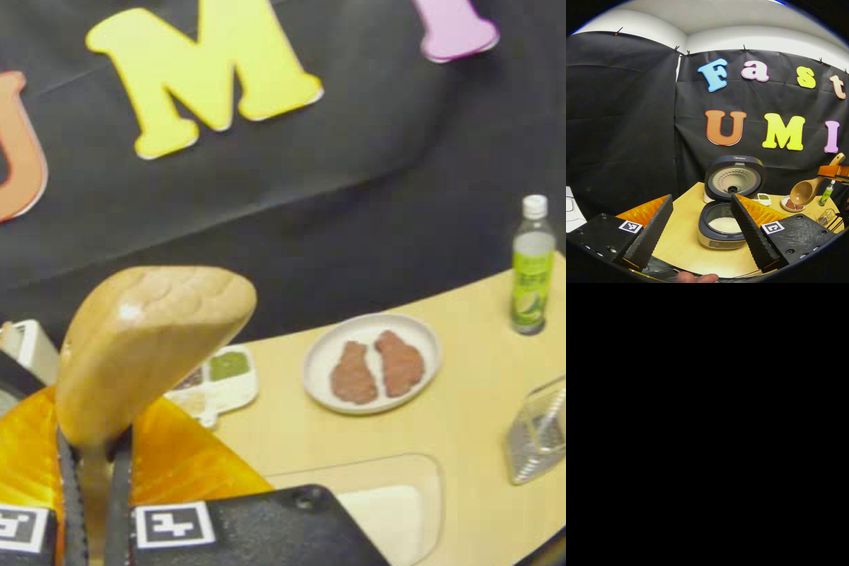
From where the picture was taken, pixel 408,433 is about 55.0 centimetres away.
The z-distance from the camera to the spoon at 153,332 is 8.1 centimetres.
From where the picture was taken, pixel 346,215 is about 82.3 centimetres away.
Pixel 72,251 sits 77.5 centimetres from the camera.
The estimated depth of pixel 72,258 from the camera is 78.0 centimetres.
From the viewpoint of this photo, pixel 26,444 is 9.4 centimetres away.
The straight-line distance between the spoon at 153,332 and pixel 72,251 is 79.4 centimetres.
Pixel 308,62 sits 68.5 centimetres from the camera.
